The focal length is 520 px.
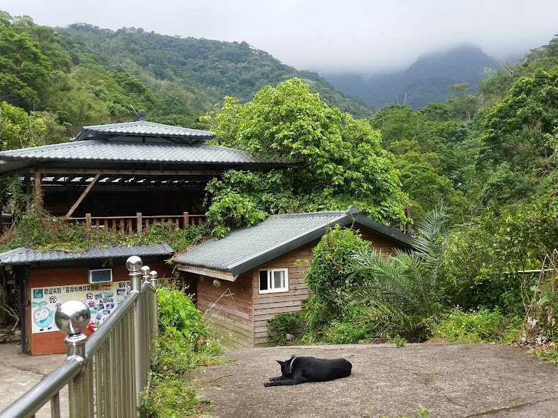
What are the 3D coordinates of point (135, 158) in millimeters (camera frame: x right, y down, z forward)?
(-4053, -1427, 14783)

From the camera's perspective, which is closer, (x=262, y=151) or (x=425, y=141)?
(x=262, y=151)

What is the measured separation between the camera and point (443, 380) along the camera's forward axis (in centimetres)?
501

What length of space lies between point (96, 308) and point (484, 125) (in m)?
19.3

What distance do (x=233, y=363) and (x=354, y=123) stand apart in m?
15.8

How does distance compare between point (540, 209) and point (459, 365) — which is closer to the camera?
point (459, 365)

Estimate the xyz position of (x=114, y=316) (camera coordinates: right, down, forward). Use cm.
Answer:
(-77, 51, 246)

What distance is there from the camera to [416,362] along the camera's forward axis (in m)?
5.97

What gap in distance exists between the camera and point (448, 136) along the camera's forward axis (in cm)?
4069

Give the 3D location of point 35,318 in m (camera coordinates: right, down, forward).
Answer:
(-6.53, 2.93, 14.02)

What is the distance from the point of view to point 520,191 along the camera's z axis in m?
21.9

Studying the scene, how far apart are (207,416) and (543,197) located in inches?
233

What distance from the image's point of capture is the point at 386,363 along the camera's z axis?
6.05 metres

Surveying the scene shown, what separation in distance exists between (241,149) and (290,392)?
16474 mm

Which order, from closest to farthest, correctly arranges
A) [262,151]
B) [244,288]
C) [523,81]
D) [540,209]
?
1. [540,209]
2. [244,288]
3. [262,151]
4. [523,81]

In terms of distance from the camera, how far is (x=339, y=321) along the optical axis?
10.2 metres

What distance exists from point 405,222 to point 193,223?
8.29 metres

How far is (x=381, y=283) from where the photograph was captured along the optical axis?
9.24 m

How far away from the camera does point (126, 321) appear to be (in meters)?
2.94

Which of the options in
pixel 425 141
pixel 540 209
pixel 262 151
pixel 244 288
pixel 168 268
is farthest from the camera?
pixel 425 141

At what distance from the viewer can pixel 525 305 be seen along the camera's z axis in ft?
23.8

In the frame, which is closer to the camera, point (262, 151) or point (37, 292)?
point (37, 292)

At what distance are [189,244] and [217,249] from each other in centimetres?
212
